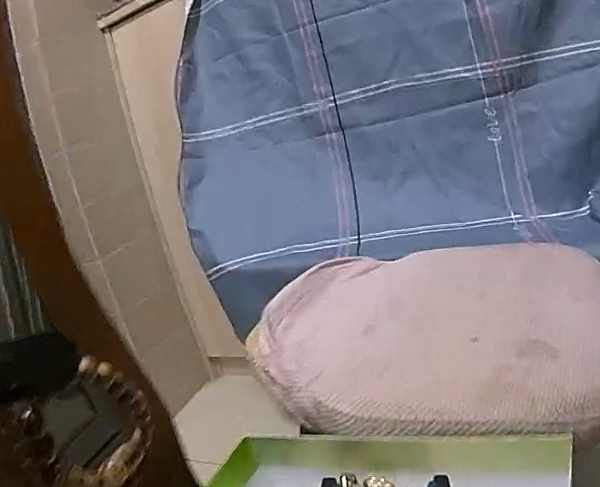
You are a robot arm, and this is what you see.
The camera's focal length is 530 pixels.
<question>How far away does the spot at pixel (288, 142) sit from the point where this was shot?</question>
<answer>approximately 1.065 m</answer>
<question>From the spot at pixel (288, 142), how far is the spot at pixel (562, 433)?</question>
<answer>approximately 0.835 m</answer>
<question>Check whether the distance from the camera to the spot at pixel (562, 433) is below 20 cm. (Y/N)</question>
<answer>N</answer>
